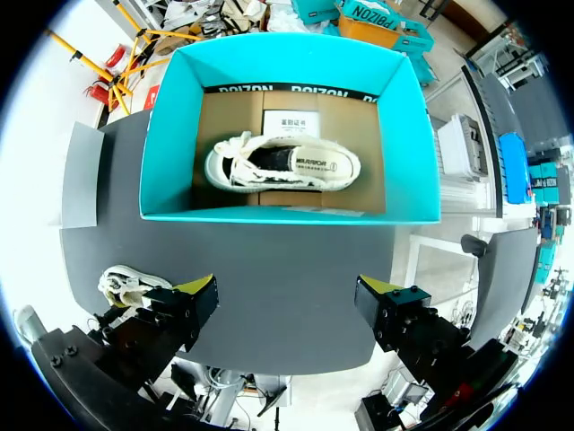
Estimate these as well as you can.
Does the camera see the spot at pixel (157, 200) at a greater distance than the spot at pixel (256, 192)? No.
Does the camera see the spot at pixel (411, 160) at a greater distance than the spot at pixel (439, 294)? No.
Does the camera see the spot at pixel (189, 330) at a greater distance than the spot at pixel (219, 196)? No.
